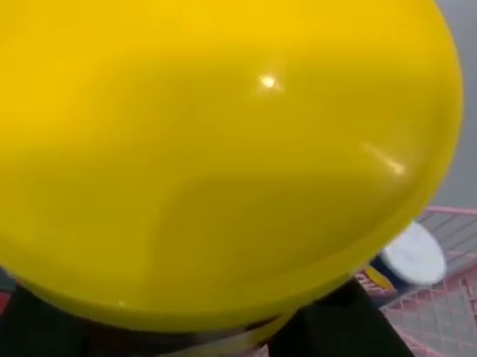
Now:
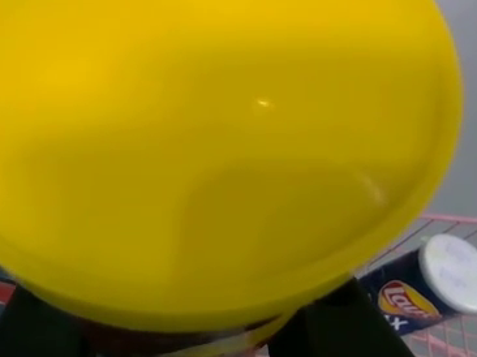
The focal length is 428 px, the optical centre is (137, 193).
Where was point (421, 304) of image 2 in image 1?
[378, 280]
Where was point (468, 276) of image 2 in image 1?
[417, 252]
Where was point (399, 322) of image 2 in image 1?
hidden
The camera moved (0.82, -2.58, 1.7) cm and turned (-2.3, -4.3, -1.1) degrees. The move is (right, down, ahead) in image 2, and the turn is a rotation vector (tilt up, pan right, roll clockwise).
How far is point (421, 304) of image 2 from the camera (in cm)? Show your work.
In image 1: (378, 280)
Lens distortion: small
Without the rotation = (378, 280) rotated by (2.3, 4.3, 1.1) degrees = (418, 271)
Disparity in y = 271 - 304 = -33 px
Pixels from centre = 271 - 193 = 78 px
Depth = (focal length * move down - pixels from centre * move ahead) / disparity = (428 * (-2.58) - 78 * 1.7) / (-33) = (-1104.24 - 132.6) / (-33) = -1236.84 / (-33) = 37.5 cm
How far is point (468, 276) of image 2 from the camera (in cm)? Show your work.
In image 1: (417, 252)
Lens distortion: small
Without the rotation = (417, 252) rotated by (2.3, 4.3, 1.1) degrees = (463, 243)
Disparity in y = 243 - 276 = -33 px
Pixels from centre = 243 - 193 = 50 px
Depth = (focal length * move down - pixels from centre * move ahead) / disparity = (428 * (-2.58) - 50 * 1.7) / (-33) = (-1104.24 - 85) / (-33) = -1189.24 / (-33) = 36.0 cm
